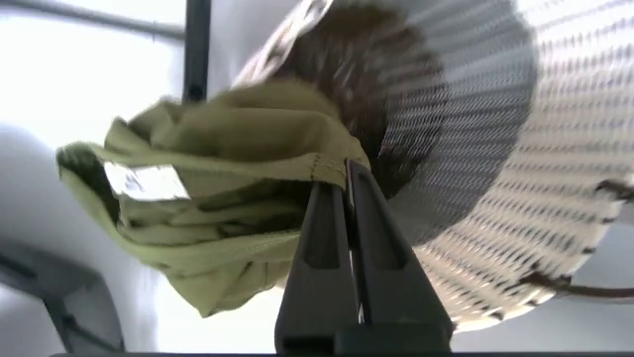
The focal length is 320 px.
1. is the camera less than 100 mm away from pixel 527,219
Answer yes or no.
no
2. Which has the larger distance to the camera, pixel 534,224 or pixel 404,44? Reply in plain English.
My answer is pixel 404,44.
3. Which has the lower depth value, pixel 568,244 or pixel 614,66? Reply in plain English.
Pixel 568,244 is closest.
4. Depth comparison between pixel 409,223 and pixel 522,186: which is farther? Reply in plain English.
Pixel 409,223 is deeper.
